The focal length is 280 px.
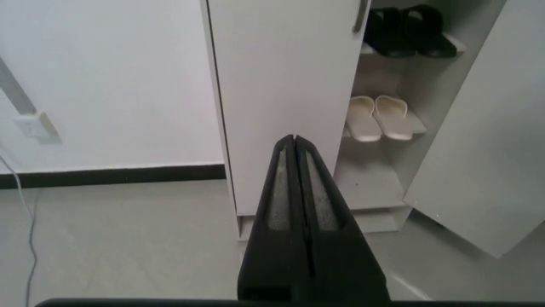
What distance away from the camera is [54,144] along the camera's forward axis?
856 millimetres

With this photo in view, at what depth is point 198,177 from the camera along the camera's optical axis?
979 mm

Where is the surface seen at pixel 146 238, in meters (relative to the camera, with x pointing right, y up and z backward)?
(-0.374, -0.247, -0.840)

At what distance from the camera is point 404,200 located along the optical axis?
75.7 cm

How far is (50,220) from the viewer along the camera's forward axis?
0.882 meters

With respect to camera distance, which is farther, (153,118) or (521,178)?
(153,118)

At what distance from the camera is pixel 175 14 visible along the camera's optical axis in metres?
0.640

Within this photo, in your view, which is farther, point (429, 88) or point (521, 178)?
point (429, 88)

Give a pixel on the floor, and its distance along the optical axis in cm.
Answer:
(128,230), 85.8 cm

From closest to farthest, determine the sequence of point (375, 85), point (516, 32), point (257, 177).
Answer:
1. point (516, 32)
2. point (257, 177)
3. point (375, 85)

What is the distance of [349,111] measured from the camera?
0.692m

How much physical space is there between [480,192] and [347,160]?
1.184 ft

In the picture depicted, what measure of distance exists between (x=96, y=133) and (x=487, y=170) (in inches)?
39.74

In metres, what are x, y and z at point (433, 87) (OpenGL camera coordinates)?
(0.375, 0.159, -0.639)

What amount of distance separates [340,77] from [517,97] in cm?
30.9

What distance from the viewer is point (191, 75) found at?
74.0 cm

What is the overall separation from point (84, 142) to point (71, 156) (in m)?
0.084

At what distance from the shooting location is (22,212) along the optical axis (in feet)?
2.958
